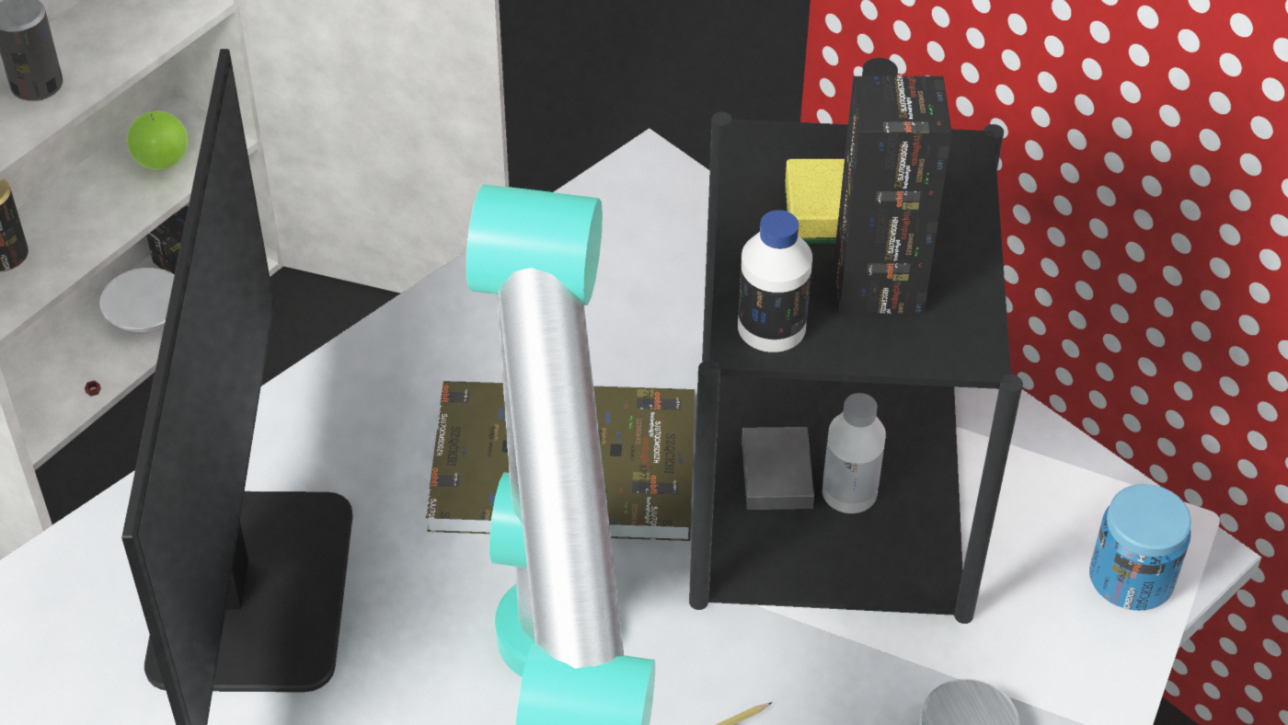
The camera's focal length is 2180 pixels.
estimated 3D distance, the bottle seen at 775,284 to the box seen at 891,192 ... 0.1 m
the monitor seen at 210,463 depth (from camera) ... 1.8 m
